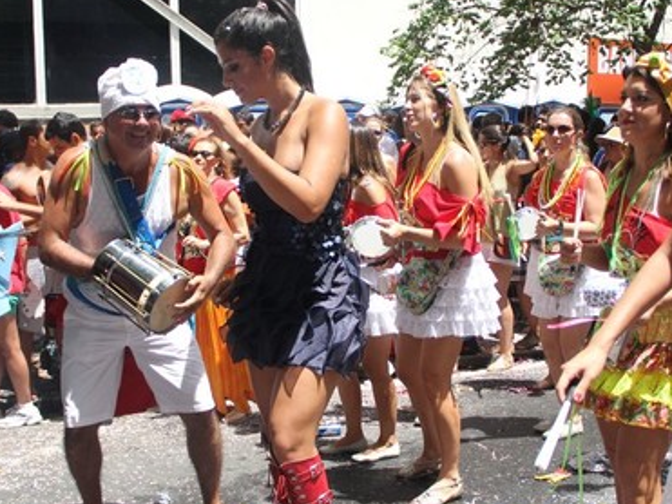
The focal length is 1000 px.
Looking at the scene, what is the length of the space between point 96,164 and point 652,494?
97.6 inches

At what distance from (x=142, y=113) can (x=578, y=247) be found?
193 centimetres

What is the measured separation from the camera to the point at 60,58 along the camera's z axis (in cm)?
1674

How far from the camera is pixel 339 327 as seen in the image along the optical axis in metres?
3.63

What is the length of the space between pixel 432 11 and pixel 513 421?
7284 mm

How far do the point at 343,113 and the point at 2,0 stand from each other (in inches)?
562

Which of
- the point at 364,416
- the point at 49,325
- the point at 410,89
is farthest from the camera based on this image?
the point at 49,325

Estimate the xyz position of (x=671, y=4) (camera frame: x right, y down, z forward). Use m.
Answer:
(3.65, -2.70, 11.04)

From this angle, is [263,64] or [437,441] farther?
[437,441]

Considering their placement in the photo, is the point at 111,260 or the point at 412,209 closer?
the point at 111,260

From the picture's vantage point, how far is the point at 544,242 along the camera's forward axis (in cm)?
639

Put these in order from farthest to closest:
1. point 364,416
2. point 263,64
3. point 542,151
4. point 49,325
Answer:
point 542,151
point 49,325
point 364,416
point 263,64

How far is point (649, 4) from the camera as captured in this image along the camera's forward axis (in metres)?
11.1

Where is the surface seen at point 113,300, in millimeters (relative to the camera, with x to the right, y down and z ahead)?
(-863, 186, 3873)

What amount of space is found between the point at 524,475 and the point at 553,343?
113 cm

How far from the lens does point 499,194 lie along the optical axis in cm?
702

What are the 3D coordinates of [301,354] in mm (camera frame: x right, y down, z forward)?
(-122, 362, 3540)

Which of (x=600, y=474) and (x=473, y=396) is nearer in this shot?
(x=600, y=474)

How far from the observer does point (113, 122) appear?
13.3 ft

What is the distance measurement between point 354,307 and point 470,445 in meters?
2.41

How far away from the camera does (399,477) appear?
17.1 feet

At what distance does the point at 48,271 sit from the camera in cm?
737

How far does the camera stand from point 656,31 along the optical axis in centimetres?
1103
